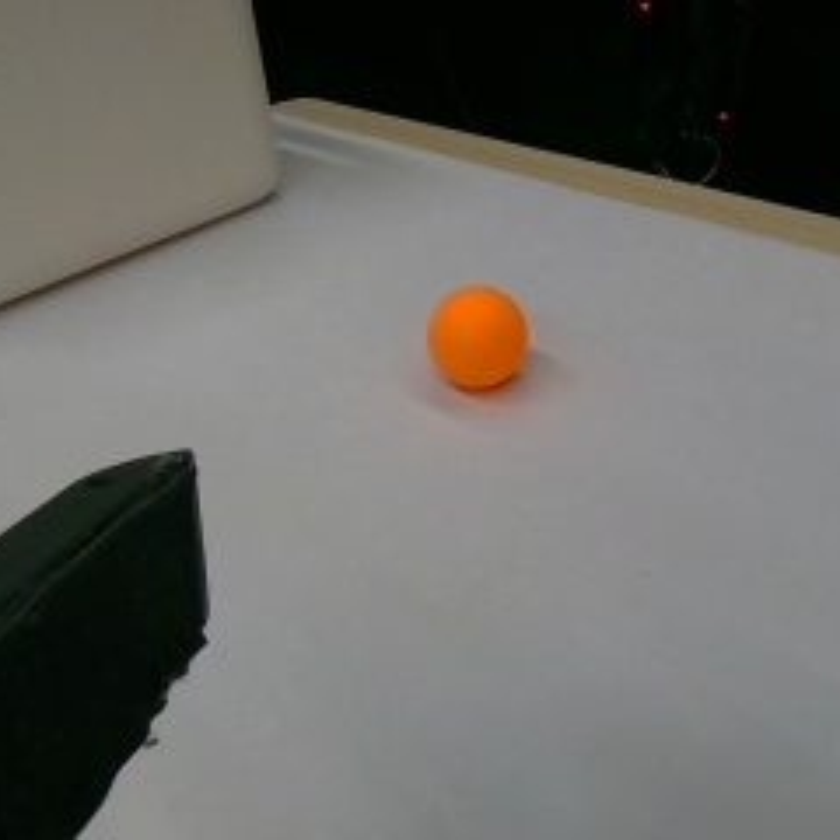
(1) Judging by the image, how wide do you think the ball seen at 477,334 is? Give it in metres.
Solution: Roughly 0.04 metres.
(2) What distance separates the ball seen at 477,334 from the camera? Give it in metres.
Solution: Roughly 0.29 metres.
